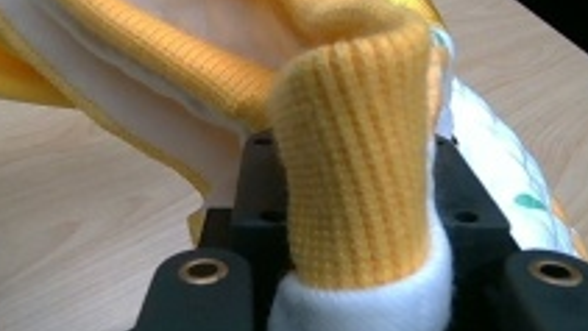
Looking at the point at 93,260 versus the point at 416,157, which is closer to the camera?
the point at 416,157

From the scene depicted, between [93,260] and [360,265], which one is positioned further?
[93,260]

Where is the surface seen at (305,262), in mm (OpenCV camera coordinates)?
(1, 11, 72)

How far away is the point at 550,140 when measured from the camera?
1.444ft

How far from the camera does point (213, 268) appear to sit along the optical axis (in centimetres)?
7.6

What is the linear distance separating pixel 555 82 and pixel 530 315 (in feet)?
1.56

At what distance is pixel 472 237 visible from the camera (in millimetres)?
81

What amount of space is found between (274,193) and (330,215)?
2.2cm

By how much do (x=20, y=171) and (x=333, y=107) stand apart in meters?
0.29

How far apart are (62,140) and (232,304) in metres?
0.29

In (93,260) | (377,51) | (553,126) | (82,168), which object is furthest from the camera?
(553,126)

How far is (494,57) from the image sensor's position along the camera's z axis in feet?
1.63

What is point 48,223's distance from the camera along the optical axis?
29.9 centimetres

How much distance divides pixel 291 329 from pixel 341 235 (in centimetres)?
1.3

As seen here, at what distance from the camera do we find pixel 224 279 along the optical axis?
0.238ft

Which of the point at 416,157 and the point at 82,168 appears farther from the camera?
the point at 82,168

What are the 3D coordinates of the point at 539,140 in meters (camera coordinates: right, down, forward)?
(0.176, -0.018, 0.437)

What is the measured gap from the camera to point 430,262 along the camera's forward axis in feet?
0.24

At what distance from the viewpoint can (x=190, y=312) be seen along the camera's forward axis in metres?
0.07

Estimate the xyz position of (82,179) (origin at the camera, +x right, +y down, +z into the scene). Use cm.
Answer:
(-11.3, 0.7, 32.1)

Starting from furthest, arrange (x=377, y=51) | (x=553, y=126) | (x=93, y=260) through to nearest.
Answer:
(x=553, y=126) > (x=93, y=260) > (x=377, y=51)

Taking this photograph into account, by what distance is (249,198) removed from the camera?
88 mm
